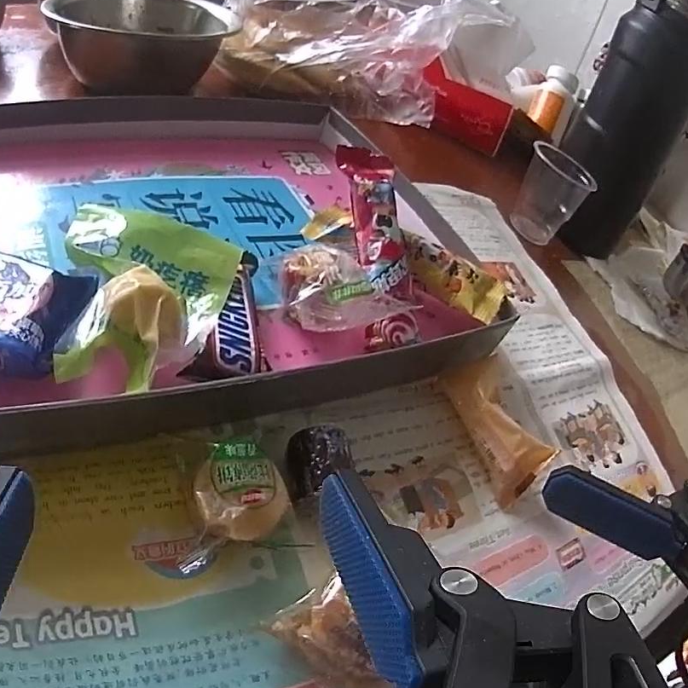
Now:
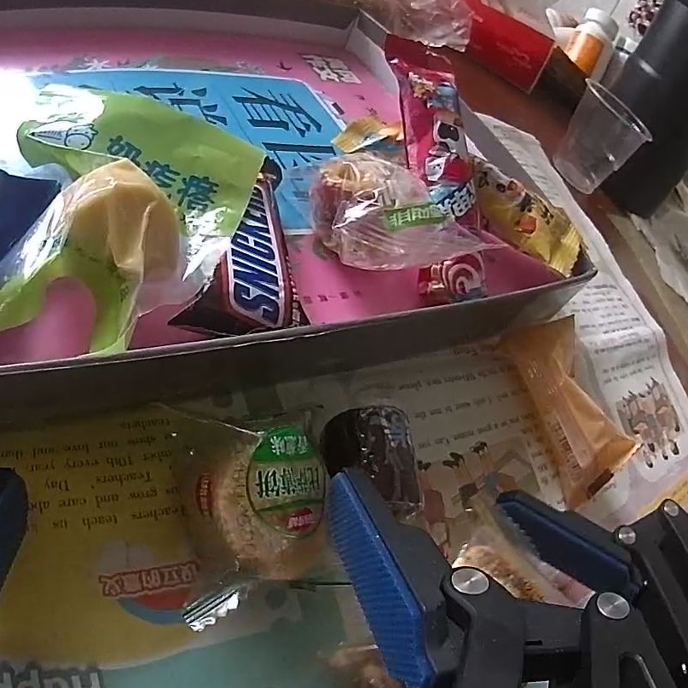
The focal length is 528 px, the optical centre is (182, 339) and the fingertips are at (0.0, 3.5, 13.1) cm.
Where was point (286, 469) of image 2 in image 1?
[240, 466]
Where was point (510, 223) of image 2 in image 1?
[441, 286]
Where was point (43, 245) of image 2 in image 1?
[92, 324]
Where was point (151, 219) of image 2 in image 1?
[162, 306]
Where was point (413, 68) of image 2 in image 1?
[358, 171]
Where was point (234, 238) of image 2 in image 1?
[220, 315]
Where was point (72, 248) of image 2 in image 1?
[111, 327]
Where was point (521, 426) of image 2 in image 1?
[455, 444]
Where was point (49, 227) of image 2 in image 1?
[94, 312]
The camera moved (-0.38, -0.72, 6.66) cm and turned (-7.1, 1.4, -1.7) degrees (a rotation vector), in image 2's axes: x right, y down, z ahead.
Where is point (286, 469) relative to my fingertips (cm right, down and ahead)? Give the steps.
Same point in image 1: (240, 466)
Lens distortion: small
Corrected for the turn = (240, 466) rotated by (7.1, -1.4, 1.7) degrees = (223, 400)
Parallax in y = 400 - 469 = -69 px
Pixels from centre = 400 - 339 = 61 px
Depth = (focal length × move down - pixels from centre × move ahead) / parallax = (528 × (-0.72) - 61 × 6.66) / (-69) = (-380.16 - 406.26) / (-69) = -786.42 / (-69) = 11.4 cm
Right of the camera = (x - centre x) × depth / focal length = (286 - 182) × 11.4 / 528 = 2.2 cm
Down from the camera = (y - centre y) × depth / focal length = (469 - 339) × 11.4 / 528 = 2.8 cm
From the fingertips = (right, down, depth) - fingertips = (2.2, 2.8, 11.4) - (0.0, 3.5, 13.1) = (2.2, -0.7, -1.7) cm
Would the fingertips close on that exact spot? maybe
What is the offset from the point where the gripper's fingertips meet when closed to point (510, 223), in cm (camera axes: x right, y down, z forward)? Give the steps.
Same point in image 1: (441, 286)
Lens distortion: too large to triangulate
Estimated depth ≈ 18.2 cm
Right of the camera ≈ 13.4 cm
Down from the camera ≈ -4.7 cm
From the fingertips = (right, down, depth) - fingertips = (13.4, -4.7, 18.2) - (0.0, 3.5, 13.1) = (13.4, -8.2, 5.1) cm
Would the fingertips close on that exact spot? no
